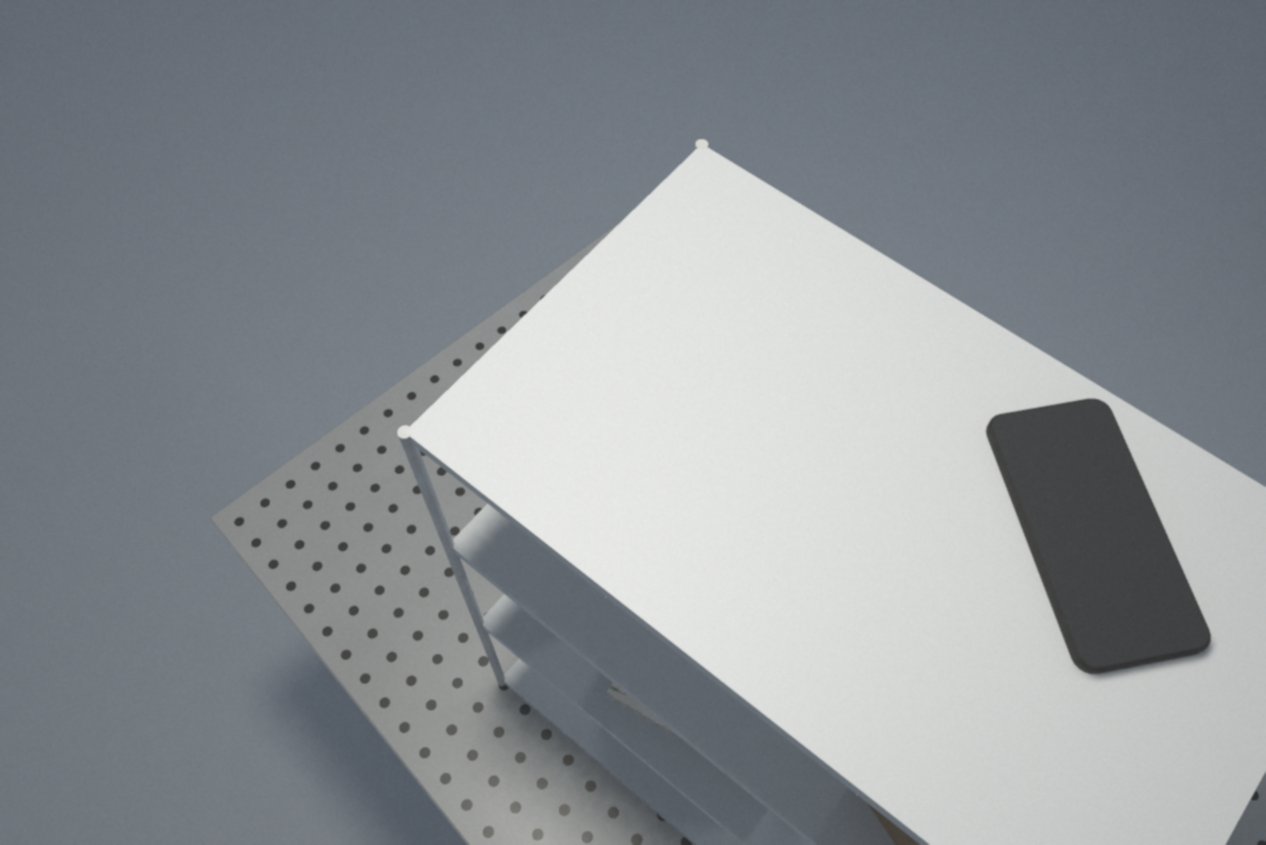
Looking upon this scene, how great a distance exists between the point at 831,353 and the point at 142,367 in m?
1.976

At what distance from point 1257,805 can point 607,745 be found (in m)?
0.592

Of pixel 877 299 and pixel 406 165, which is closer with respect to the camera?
pixel 877 299

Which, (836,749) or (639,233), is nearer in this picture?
(836,749)

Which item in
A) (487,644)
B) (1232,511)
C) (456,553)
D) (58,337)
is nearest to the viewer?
(1232,511)

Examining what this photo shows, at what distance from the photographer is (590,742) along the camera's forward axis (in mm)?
1064

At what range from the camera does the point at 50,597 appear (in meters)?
2.085

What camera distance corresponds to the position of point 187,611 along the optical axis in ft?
6.788

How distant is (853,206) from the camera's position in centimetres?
249.4

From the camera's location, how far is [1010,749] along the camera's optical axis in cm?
56.7

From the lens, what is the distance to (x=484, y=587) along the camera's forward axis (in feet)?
3.770

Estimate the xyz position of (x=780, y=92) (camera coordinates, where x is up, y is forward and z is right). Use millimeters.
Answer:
(761, 2654, 341)

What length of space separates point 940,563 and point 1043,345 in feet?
6.062

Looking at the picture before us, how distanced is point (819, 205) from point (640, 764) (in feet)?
5.541

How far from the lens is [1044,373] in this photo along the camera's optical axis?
66.8cm

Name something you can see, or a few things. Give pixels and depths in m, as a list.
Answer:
- phone [1096, 537]: 0.611 m

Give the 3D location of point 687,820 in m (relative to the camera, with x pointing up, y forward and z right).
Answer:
(-0.357, 1.031, 0.049)

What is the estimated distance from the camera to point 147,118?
263.3 cm
